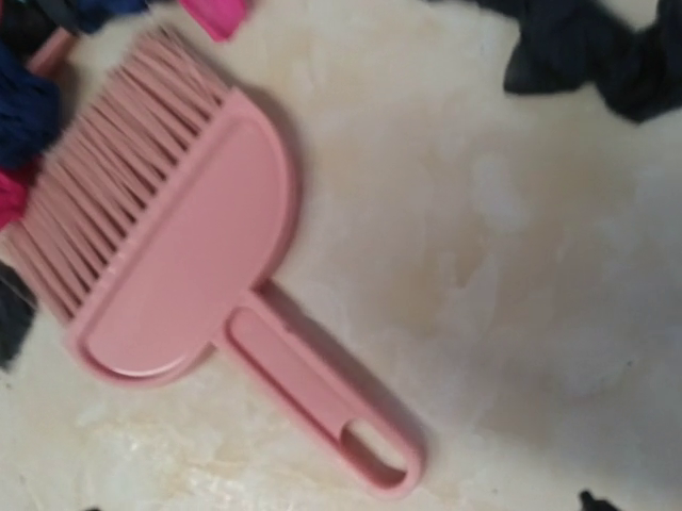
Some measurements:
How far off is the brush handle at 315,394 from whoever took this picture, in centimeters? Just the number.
17.1
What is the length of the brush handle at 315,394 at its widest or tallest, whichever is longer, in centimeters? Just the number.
8.2
